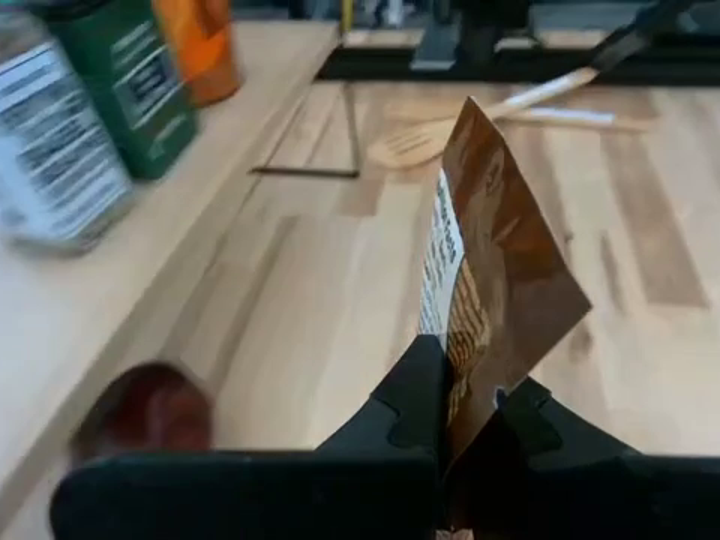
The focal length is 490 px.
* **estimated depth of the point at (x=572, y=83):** 56.5 cm.
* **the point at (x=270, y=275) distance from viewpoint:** 40.7 cm.
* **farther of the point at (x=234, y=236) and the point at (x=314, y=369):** The point at (x=234, y=236).
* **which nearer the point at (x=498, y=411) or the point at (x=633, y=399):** The point at (x=498, y=411).
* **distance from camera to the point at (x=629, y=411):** 28.9 cm.
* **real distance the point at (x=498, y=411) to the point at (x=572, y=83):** 60.2 cm.
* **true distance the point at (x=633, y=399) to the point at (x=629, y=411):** 1.0 cm.
